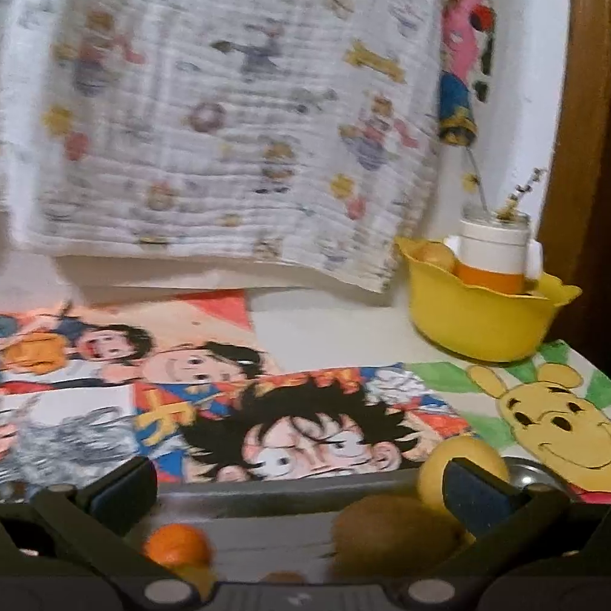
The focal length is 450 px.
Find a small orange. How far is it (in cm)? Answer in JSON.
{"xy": [172, 545], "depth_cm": 20.0}
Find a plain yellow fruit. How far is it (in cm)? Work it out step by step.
Position in the image: (435, 250)
Edges: (421, 247), (456, 263)
Apparent span = sqrt((456 - 421)**2 + (263 - 247)**2) = 38 px
True span ~ 4.4 cm
Distance = focal length * true span / apparent span = 450 * 4.4 / 38 = 52.1 cm
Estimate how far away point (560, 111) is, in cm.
45.9
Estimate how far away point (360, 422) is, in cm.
35.9
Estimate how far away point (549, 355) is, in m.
0.497
